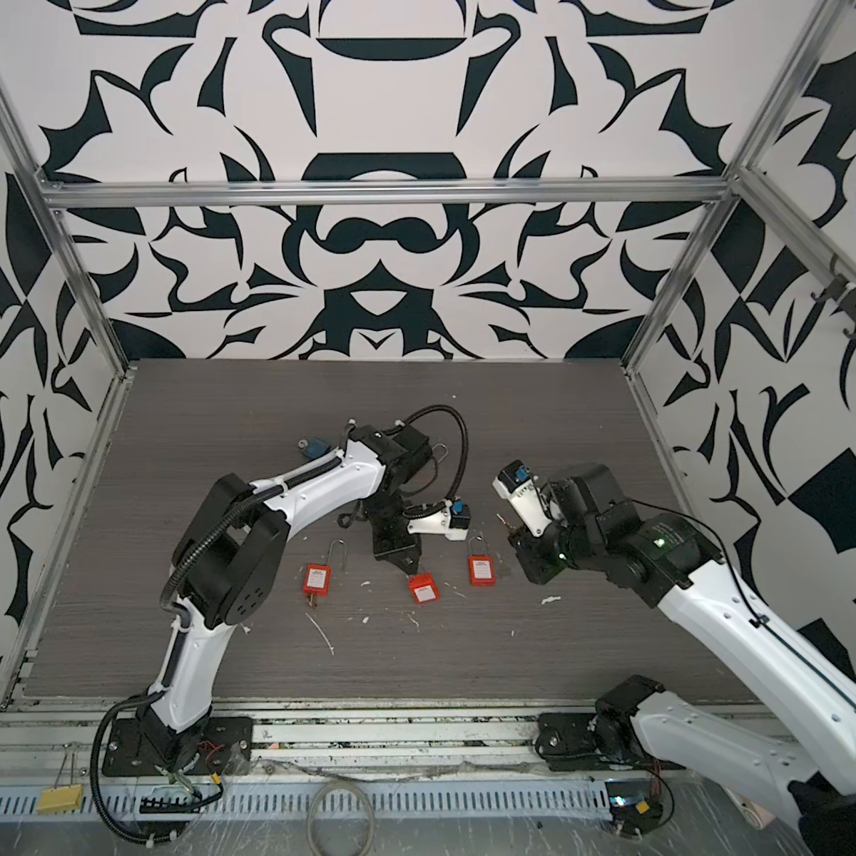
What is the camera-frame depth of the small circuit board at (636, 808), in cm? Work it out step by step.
True span ~ 7.3 cm
Edge pixels: (608, 810), (663, 805)
Span in the image = sqrt((663 - 608)**2 + (810 - 805)**2) = 55 px
Focal length ~ 540 px
Distance = focal length * true span / span in the image = 540 * 7.3 / 55 = 71.7 cm
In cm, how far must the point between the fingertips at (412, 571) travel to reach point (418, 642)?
11.1
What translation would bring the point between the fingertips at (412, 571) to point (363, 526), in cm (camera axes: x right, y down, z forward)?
-7.9, -8.5, -6.5
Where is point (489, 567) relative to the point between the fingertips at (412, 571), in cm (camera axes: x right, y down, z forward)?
13.5, 0.7, 4.9
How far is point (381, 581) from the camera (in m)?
0.917
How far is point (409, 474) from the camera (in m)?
0.779
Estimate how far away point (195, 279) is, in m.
1.129
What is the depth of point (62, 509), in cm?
105.1
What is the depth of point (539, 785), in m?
0.726
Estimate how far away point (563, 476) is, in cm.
59.6
